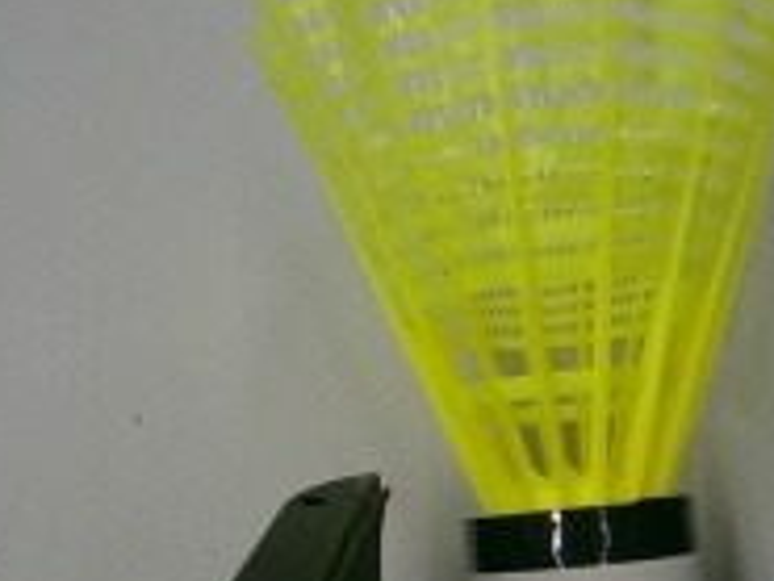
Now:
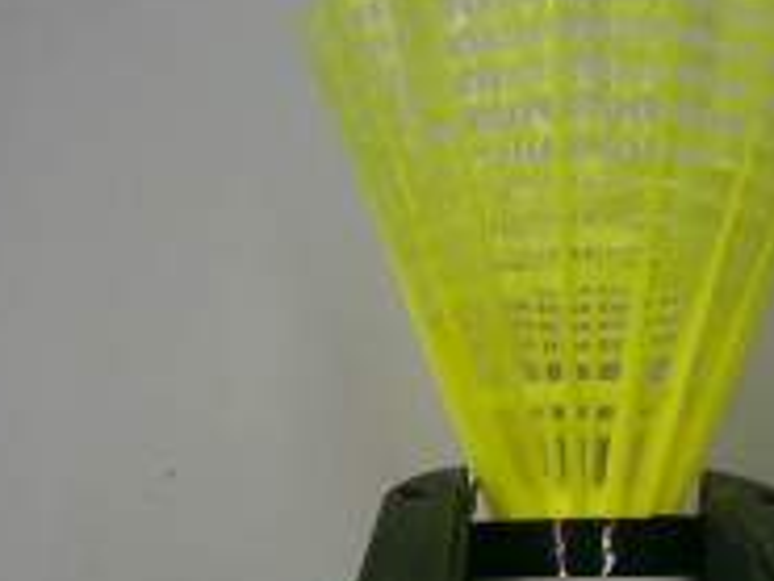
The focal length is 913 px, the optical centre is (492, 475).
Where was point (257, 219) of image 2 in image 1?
[230, 143]
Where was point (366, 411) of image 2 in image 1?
[349, 346]
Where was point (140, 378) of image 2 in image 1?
[102, 314]
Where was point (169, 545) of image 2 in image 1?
[134, 493]
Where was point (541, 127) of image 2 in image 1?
moved
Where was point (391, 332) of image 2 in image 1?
hidden
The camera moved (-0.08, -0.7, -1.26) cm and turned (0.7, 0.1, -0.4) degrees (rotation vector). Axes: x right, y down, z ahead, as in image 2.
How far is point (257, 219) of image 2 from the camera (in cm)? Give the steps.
In image 1: (230, 143)
Lens distortion: small
With the camera's turn undone = (230, 143) rotated by (-0.7, -0.1, 0.4) degrees = (232, 154)
Shift in y = 154 - 219 = -65 px
Pixels from centre = 154 - 475 = -321 px
Depth = (focal length × move down - pixels from centre × move ahead) / shift = (913 × (-0.7) - (-321) × (-1.26)) / (-65) = (-639.1 - 404.46) / (-65) = -1043.56 / (-65) = 16.1 cm
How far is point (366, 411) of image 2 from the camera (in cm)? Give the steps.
In image 1: (349, 346)
Lens distortion: small
With the camera's turn undone = (349, 346) rotated by (-0.7, -0.1, 0.4) degrees = (348, 356)
Shift in y = 356 - 411 = -55 px
Pixels from centre = 356 - 475 = -119 px
Depth = (focal length × move down - pixels from centre × move ahead) / shift = (913 × (-0.7) - (-119) × (-1.26)) / (-55) = (-639.1 - 149.94) / (-55) = -789.04 / (-55) = 14.3 cm
